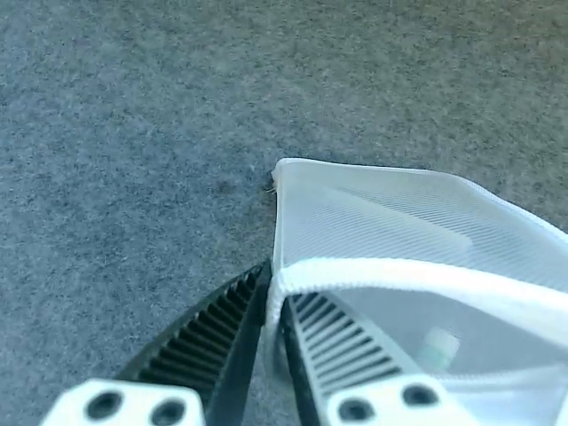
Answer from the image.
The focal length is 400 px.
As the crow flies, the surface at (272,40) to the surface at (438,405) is 33.9 centimeters.
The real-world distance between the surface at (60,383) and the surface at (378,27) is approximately 36.5 centimeters.
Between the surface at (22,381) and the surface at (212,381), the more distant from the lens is the surface at (22,381).
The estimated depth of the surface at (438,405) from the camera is 7.1 centimeters.
